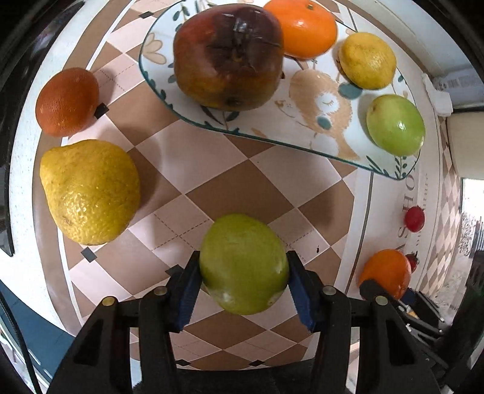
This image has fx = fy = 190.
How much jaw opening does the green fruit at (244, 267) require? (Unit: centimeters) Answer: 4.6 cm
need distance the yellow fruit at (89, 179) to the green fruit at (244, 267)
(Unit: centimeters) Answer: 8.4 cm
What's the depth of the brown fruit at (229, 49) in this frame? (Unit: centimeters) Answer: 5.5 cm
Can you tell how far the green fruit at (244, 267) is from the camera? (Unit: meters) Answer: 0.084 m
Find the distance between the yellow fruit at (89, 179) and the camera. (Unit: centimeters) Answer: 6.1 cm
